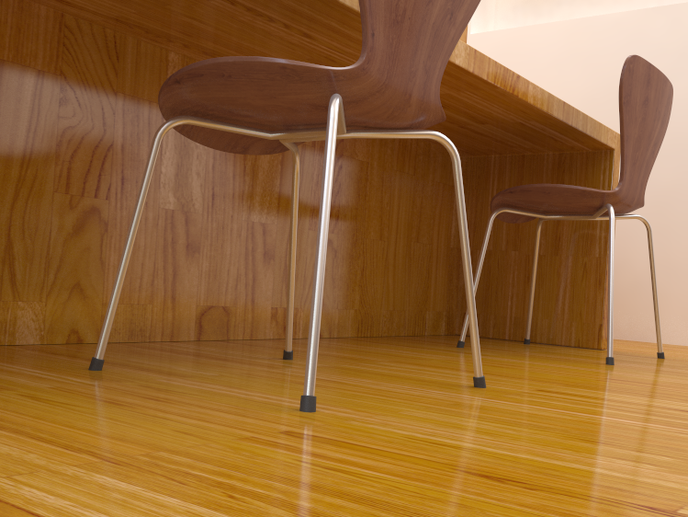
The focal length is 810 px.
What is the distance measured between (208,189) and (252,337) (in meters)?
0.35

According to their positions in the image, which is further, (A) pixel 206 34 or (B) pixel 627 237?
(B) pixel 627 237

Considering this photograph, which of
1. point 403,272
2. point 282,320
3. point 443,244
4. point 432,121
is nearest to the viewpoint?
point 432,121

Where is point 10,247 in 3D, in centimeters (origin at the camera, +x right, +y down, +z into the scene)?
(-54, -2, 129)

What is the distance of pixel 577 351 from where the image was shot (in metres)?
2.15

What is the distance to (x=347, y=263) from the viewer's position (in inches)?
81.2

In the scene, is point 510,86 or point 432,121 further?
point 510,86

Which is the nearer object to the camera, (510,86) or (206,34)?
(206,34)

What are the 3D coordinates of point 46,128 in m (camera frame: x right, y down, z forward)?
(-0.49, -0.22, 1.34)

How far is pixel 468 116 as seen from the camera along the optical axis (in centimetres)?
199

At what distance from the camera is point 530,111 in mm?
1900

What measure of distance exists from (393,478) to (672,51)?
2.80 meters

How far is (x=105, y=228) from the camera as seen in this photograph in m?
1.44

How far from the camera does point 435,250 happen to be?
95.6 inches

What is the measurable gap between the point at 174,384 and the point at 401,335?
136cm

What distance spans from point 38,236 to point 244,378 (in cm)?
49

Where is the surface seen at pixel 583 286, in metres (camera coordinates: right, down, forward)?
(0.67, 0.08, 2.33)

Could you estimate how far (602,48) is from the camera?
3.13 m

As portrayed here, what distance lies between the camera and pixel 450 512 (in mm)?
503

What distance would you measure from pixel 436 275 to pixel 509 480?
1845 millimetres

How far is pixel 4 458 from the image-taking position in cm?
55

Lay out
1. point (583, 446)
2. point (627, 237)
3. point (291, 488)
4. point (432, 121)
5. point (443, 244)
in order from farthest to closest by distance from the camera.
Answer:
point (627, 237), point (443, 244), point (432, 121), point (583, 446), point (291, 488)

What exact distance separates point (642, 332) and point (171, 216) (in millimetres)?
2018
